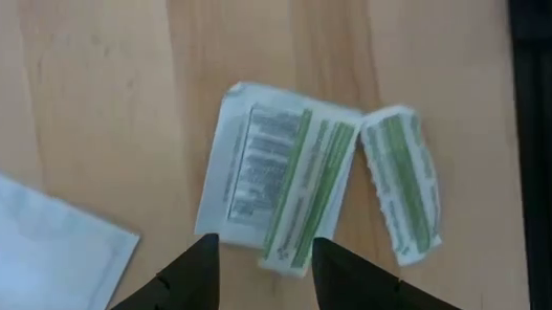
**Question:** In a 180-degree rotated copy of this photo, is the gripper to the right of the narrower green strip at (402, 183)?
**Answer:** yes

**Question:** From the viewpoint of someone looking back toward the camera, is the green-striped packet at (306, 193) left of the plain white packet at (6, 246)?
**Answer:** yes

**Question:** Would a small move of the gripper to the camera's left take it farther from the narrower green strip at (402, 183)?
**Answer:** yes

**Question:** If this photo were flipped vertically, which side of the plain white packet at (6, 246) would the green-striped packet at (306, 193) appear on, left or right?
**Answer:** right

